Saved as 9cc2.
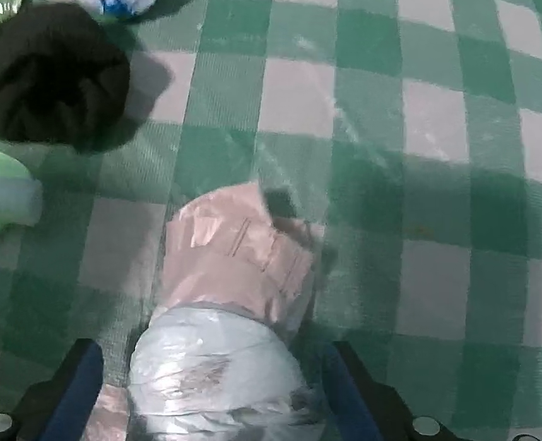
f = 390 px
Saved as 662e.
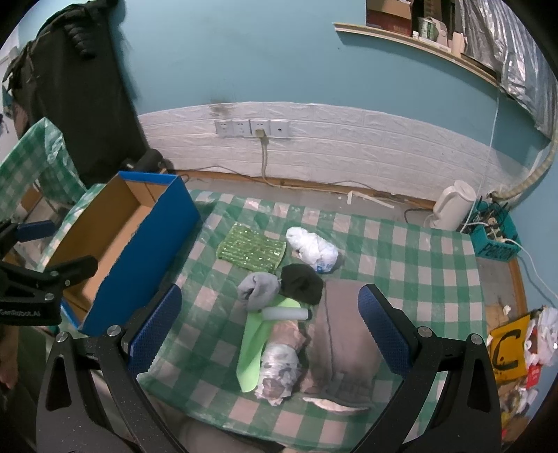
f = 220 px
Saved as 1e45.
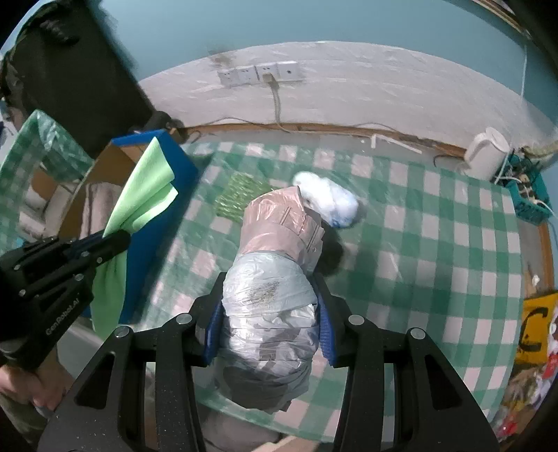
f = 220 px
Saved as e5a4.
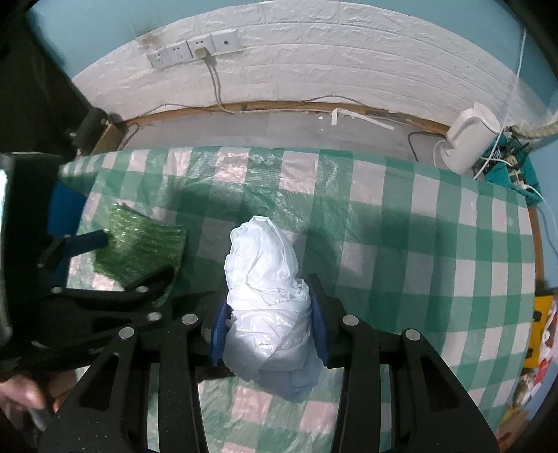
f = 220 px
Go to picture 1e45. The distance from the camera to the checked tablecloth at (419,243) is 0.241 metres.
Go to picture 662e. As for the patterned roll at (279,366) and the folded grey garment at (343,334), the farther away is the folded grey garment.
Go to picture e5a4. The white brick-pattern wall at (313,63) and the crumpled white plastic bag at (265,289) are 0.666 metres apart.
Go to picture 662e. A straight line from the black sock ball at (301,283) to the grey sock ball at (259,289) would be 0.059 metres long.
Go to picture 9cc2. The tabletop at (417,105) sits 0.151 metres from the camera.
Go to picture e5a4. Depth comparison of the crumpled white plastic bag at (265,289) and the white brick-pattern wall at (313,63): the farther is the white brick-pattern wall.
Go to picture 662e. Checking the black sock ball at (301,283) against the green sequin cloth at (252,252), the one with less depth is the black sock ball.
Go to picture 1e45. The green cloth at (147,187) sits 0.161 metres from the camera.
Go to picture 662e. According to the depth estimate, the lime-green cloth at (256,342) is 0.265 metres from the camera.
